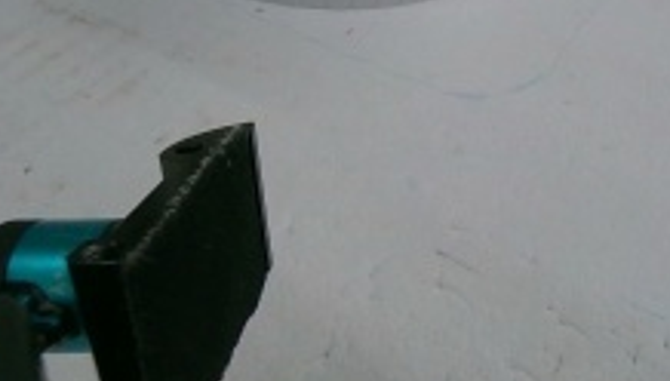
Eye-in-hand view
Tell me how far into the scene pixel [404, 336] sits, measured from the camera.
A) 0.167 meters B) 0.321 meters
A) 0.167 meters
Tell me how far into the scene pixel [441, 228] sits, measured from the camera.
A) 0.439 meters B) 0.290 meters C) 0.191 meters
C) 0.191 meters
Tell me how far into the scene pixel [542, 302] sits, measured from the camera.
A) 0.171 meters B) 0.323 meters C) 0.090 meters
A) 0.171 meters
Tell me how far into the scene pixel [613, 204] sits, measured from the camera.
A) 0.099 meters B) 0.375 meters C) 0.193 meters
C) 0.193 meters
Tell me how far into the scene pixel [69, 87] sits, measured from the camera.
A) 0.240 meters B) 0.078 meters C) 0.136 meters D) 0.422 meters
A) 0.240 meters
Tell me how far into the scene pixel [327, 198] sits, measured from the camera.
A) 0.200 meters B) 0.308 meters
A) 0.200 meters
